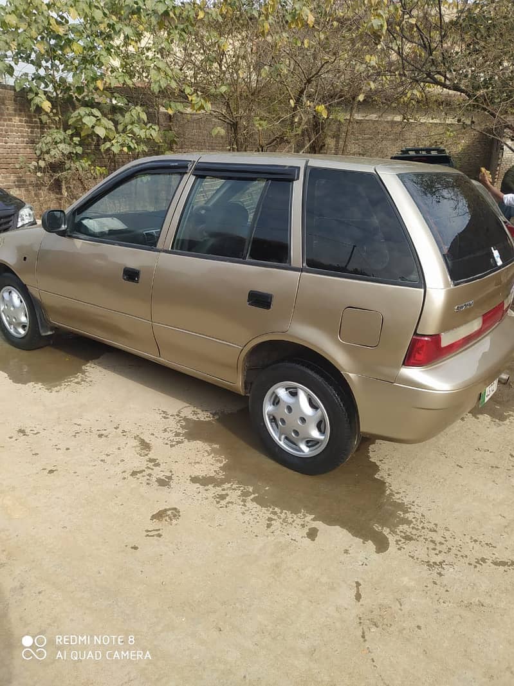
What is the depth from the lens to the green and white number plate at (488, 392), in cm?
303.5
